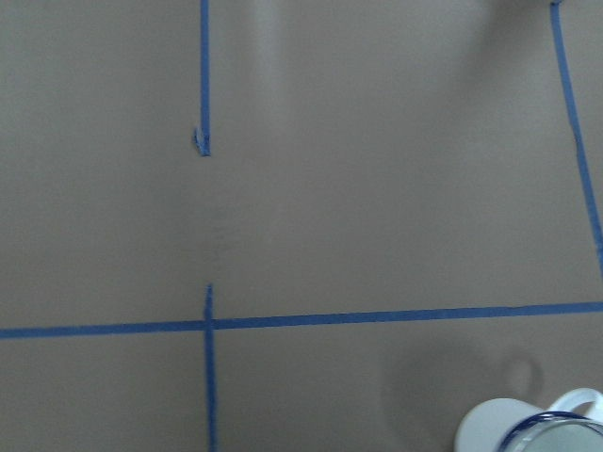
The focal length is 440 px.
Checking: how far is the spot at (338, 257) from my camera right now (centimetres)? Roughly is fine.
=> 44
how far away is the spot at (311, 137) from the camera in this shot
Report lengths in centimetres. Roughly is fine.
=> 47
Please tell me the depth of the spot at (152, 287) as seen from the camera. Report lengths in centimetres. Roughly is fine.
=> 44
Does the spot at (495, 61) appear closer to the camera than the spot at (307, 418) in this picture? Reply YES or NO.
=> NO
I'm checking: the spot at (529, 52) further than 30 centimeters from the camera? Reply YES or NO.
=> YES
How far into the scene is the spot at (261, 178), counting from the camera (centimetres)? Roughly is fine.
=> 46
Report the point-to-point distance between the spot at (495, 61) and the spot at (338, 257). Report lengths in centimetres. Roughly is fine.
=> 28
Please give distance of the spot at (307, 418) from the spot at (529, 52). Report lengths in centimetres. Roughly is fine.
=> 45
